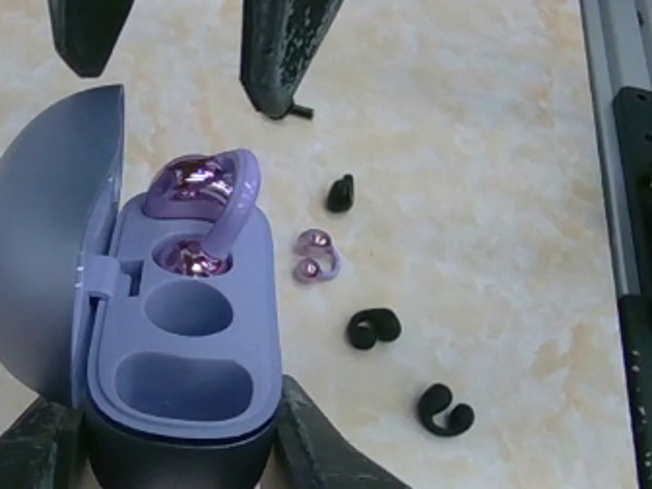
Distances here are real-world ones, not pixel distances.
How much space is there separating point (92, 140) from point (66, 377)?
0.035 m

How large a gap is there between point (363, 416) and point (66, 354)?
317mm

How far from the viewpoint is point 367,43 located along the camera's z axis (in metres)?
0.590

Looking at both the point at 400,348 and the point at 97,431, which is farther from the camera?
the point at 400,348

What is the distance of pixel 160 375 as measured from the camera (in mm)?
112

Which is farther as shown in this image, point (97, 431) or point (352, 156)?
point (352, 156)

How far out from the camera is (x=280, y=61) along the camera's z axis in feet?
0.447

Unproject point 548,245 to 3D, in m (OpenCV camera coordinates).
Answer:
(0.125, 0.001, 0.516)

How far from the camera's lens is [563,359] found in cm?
46.6

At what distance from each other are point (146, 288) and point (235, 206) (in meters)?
0.020

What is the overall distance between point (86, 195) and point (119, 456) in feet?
0.118

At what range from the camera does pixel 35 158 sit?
0.379ft

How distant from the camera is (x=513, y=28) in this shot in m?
0.645

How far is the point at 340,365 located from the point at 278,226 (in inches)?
3.55

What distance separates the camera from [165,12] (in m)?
0.558

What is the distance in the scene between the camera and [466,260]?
0.491 m

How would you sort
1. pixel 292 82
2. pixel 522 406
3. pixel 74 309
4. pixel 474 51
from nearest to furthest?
pixel 74 309, pixel 292 82, pixel 522 406, pixel 474 51

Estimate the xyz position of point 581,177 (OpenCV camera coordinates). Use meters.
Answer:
(0.155, -0.041, 0.561)

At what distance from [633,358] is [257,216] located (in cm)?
38.9

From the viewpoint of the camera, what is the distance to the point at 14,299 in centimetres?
10.4

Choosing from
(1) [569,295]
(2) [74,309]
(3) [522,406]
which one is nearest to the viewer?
(2) [74,309]

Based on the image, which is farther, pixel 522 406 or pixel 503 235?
pixel 503 235

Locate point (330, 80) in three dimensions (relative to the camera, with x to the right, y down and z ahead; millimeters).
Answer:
(0, -105, 557)
